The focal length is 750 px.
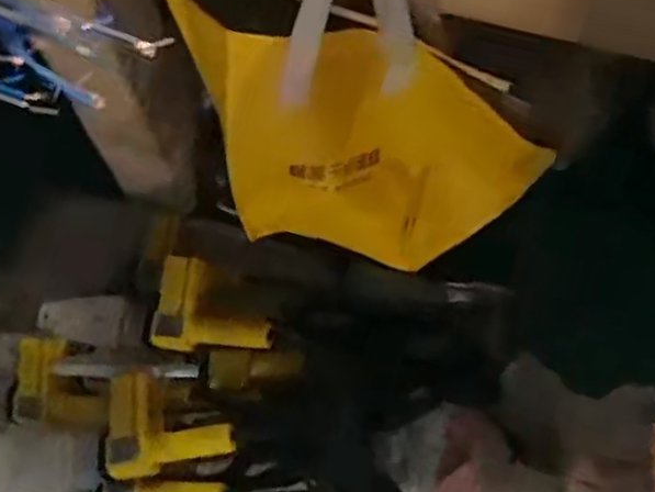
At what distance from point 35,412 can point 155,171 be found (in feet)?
1.120

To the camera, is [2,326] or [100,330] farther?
[2,326]

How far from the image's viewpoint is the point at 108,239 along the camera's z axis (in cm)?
115.4

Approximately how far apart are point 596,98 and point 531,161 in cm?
44.2

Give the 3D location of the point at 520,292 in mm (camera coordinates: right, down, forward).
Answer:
(266, 65, 1032)

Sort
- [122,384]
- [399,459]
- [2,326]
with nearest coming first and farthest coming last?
[122,384] < [399,459] < [2,326]

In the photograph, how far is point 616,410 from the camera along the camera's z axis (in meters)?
0.971

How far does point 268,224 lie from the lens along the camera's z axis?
733 millimetres

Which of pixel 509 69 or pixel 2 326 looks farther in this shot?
pixel 2 326

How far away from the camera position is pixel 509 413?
38.15 inches

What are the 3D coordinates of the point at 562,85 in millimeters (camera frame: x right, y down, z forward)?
(304, -207, 979)

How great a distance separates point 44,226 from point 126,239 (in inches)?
4.81

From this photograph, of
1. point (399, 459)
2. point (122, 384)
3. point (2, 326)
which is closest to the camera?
point (122, 384)

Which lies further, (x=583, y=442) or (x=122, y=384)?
(x=583, y=442)

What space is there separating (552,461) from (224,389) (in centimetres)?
42.4

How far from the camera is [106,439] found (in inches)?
33.66

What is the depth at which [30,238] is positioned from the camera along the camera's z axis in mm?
1100

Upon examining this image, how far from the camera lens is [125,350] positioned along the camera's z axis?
0.945 meters

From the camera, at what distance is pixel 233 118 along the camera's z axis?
0.596 m

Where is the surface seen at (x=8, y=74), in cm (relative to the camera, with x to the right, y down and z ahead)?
(-18.8, -10.1, 44.4)

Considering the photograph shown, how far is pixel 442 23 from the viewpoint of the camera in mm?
572

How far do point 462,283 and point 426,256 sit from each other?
1.022 ft

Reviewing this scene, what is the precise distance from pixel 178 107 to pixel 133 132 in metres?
0.064
